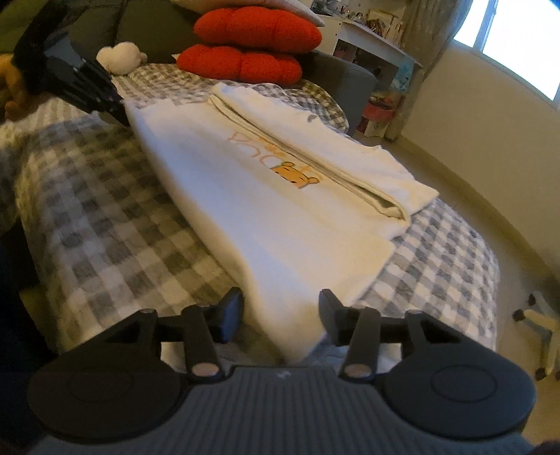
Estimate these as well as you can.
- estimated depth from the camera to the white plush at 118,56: 51.3 centimeters
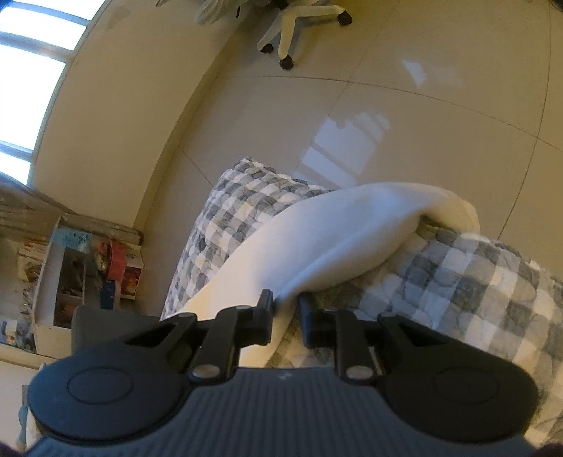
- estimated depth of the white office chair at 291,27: 92.5 centimeters
